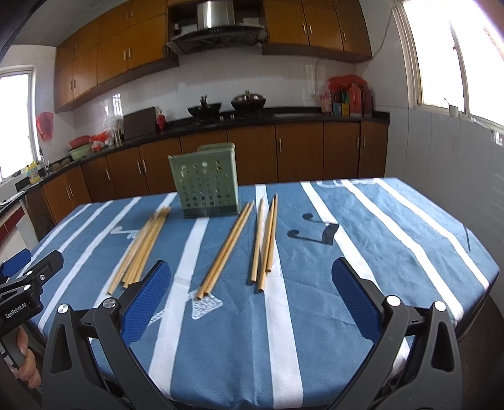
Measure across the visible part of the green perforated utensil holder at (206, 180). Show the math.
Actual size: about 13.2 cm
Edges: (174, 184), (237, 178)
Apparent size = sqrt((237 - 174)^2 + (184 - 178)^2) = 63 px
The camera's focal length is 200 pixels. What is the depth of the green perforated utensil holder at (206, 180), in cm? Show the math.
Depth = focal length * actual size / apparent size = 200 * 13.2 / 63 = 41.9 cm
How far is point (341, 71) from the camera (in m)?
1.68
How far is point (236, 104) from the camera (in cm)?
154.2
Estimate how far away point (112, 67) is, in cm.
114.8
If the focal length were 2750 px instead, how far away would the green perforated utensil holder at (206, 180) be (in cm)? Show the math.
Depth = focal length * actual size / apparent size = 2750 * 13.2 / 63 = 576.2 cm
